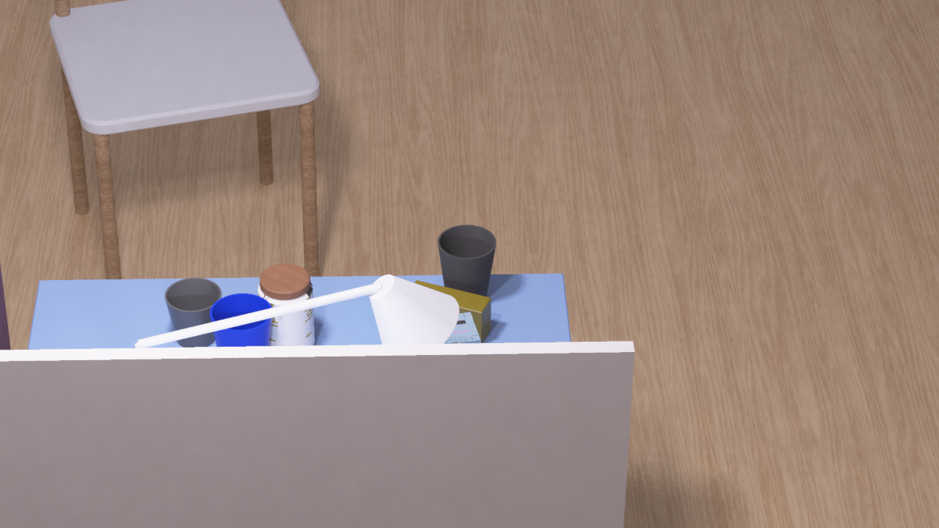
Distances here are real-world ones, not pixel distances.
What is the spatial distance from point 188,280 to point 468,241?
0.420m

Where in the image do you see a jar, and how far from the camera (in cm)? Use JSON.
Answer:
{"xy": [287, 291], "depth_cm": 357.6}

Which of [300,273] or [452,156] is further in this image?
[452,156]

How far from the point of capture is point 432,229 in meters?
5.046

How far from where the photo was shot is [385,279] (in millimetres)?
3244

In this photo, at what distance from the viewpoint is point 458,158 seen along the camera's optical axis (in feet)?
17.240

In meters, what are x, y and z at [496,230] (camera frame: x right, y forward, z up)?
(0.053, 5.047, 0.067)

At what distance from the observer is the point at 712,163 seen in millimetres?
5250

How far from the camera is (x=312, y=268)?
4.841 metres

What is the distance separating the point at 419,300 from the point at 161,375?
1.527 ft

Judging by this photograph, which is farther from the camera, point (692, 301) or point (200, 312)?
point (692, 301)

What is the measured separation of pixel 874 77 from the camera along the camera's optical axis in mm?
5528

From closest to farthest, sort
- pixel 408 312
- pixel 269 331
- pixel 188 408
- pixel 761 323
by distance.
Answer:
pixel 188 408 < pixel 408 312 < pixel 269 331 < pixel 761 323

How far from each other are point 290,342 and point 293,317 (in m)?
0.044

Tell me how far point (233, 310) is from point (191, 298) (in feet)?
0.359

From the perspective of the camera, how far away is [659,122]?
537.4 centimetres

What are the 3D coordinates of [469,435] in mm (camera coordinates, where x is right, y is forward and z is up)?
(0, 2947, -200)

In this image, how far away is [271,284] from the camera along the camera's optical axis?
359.0cm
